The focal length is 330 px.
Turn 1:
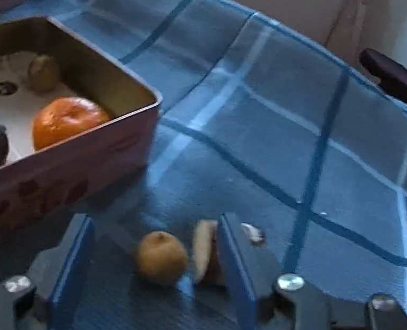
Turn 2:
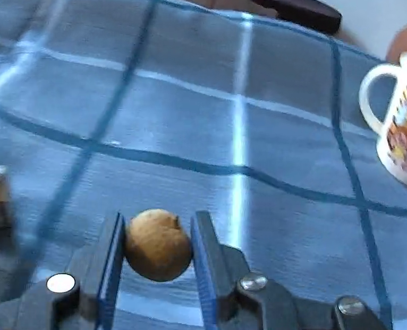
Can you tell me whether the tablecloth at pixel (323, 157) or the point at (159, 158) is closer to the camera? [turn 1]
Of the tablecloth at pixel (323, 157) and the point at (159, 158), the one in front from the camera's view is the point at (159, 158).
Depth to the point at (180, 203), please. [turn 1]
The scene depth at the point at (180, 203) is 19.3 cm.
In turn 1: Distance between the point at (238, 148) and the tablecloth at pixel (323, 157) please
The point at (238, 148) and the tablecloth at pixel (323, 157) are 9.2 cm apart.
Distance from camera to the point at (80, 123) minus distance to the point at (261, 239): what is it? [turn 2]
How much farther the point at (80, 123) is than the point at (261, 239) from the camera: 4.4 cm.
